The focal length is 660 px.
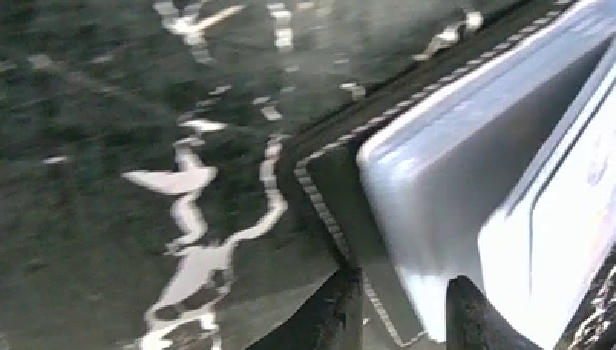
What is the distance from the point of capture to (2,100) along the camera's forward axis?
0.09 metres

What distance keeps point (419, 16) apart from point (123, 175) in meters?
0.05

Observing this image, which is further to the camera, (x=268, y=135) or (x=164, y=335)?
(x=164, y=335)

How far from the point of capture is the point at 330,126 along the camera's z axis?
0.385ft

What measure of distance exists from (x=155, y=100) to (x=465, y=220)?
7.0cm

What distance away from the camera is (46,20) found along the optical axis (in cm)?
8.2

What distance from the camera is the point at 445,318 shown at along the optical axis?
0.497ft

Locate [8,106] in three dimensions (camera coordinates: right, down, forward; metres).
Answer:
(-0.036, -0.008, 0.088)

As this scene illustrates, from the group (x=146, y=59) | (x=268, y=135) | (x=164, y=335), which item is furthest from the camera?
(x=164, y=335)

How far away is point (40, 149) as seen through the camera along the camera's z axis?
95mm

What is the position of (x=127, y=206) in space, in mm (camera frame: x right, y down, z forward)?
(-27, 5, 109)

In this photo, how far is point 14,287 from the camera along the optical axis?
110 millimetres

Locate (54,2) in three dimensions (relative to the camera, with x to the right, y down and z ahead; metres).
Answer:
(-0.028, -0.019, 0.081)

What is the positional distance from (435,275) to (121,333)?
0.07 meters

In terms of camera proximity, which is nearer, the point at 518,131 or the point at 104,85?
the point at 104,85

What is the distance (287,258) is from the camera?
140 mm

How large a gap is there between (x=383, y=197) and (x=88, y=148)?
0.05 m

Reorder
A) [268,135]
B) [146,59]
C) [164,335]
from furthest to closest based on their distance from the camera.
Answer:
[164,335], [268,135], [146,59]

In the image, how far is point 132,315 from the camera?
12.9 centimetres

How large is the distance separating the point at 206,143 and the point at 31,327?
4.4 centimetres

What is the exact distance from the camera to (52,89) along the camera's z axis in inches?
3.50

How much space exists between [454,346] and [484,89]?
0.05 metres
